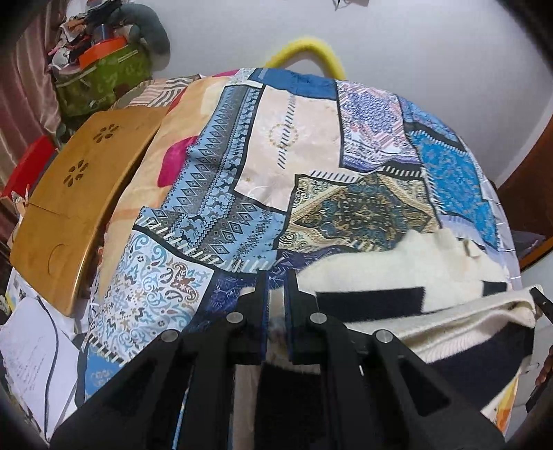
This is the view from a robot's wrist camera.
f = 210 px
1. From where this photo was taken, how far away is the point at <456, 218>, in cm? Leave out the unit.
24.4
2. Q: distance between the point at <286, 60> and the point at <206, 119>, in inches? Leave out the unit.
37.7
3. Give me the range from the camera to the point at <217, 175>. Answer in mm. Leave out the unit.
298
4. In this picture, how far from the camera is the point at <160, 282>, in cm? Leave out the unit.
18.7
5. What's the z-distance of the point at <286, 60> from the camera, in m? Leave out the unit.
0.939
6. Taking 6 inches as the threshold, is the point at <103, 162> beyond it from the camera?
Yes
